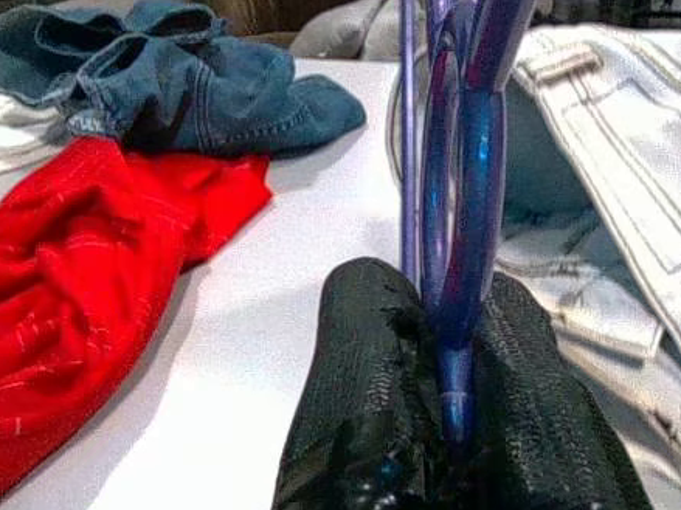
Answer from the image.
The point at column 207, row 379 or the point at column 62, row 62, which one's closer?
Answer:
the point at column 207, row 379
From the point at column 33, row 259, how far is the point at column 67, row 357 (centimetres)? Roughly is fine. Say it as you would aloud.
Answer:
ten centimetres
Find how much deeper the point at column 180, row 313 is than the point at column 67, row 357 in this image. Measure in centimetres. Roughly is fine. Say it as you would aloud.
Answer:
eight centimetres
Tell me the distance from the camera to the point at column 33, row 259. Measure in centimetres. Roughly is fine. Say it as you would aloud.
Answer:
thirty-six centimetres
